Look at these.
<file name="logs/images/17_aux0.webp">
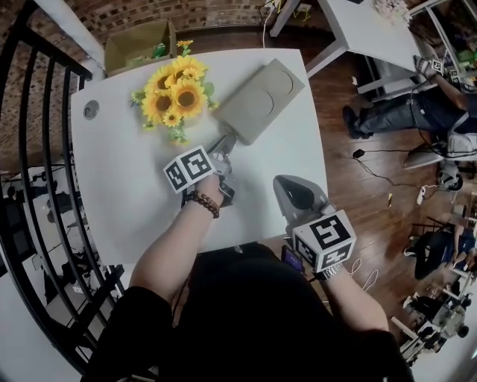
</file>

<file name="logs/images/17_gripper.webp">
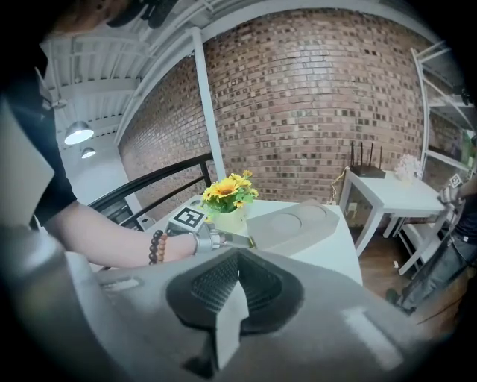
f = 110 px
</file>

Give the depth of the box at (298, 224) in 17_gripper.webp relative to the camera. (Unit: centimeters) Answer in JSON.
{"estimate_cm": 26.5}

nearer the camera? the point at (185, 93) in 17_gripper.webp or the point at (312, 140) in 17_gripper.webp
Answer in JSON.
{"estimate": "point at (312, 140) in 17_gripper.webp"}

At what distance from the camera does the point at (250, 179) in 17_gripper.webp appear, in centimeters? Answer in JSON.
{"estimate_cm": 121.9}

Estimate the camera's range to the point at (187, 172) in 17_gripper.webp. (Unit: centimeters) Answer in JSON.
{"estimate_cm": 162.6}

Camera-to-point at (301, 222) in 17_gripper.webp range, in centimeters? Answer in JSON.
{"estimate_cm": 26.6}

